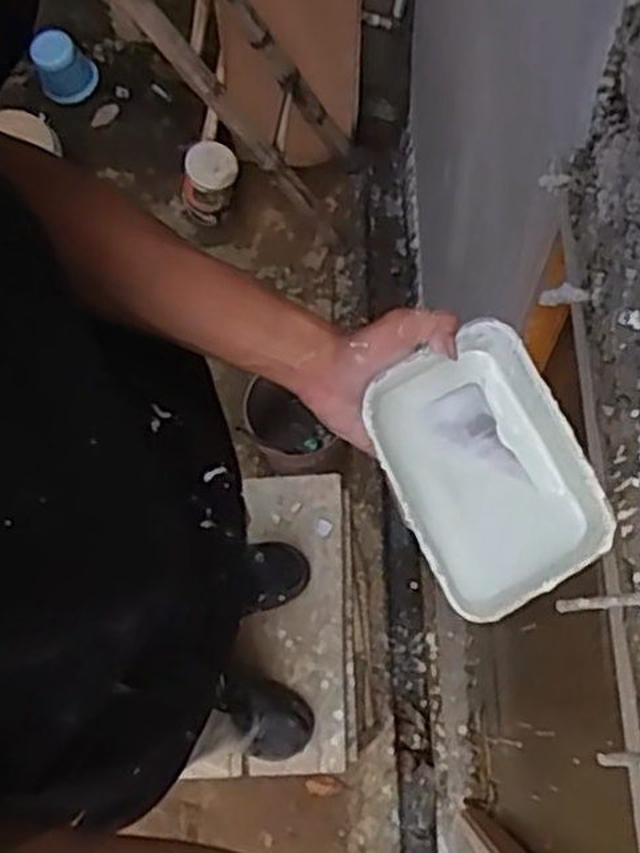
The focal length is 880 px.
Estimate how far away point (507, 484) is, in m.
0.560
